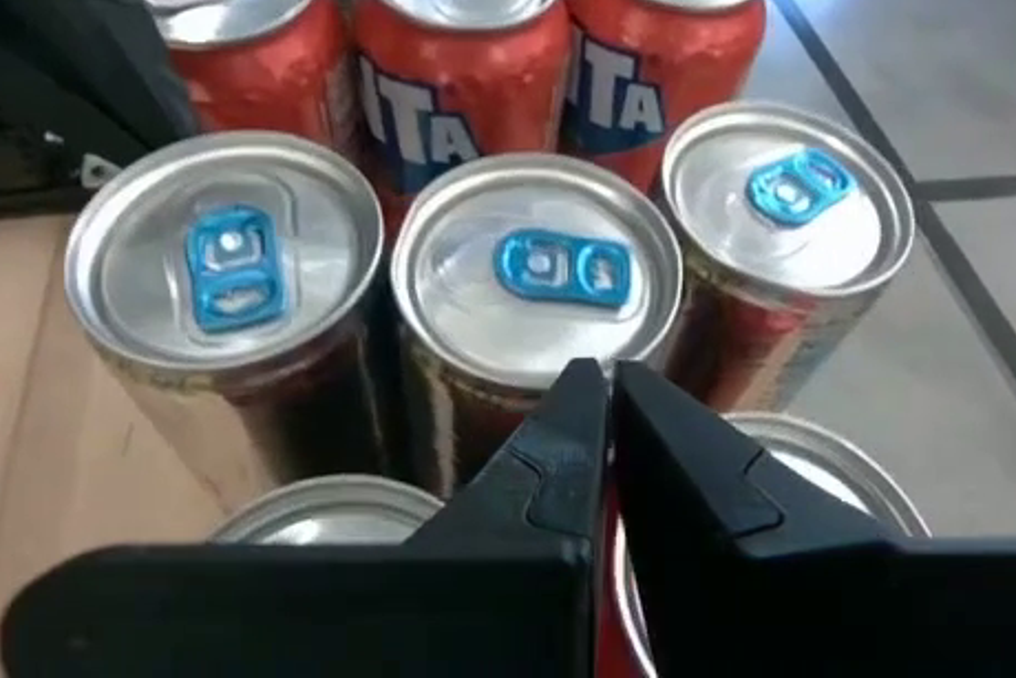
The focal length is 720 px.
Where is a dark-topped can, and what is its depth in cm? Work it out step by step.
Pixel: (537, 259)
Endpoints: (404, 361), (654, 207)
Apparent size = √((654 - 404)² + (361 - 207)²) = 294 px
True size ≈ 5.4 cm
Depth = focal length × true size / apparent size = 720 × 5.4 / 294 = 13.2 cm
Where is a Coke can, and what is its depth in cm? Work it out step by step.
Pixel: (663, 1)
Endpoints: (575, 46), (756, 51)
Apparent size = √((756 - 575)² + (51 - 46)²) = 181 px
True size ≈ 5.5 cm
Depth = focal length × true size / apparent size = 720 × 5.5 / 181 = 21.9 cm
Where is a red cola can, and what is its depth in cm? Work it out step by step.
Pixel: (462, 23)
Endpoints: (361, 78), (566, 68)
Apparent size = √((566 - 361)² + (78 - 68)²) = 205 px
True size ≈ 5.8 cm
Depth = focal length × true size / apparent size = 720 × 5.8 / 205 = 20.4 cm
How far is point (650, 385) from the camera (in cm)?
9.4
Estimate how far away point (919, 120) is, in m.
1.97
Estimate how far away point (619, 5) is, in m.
0.21
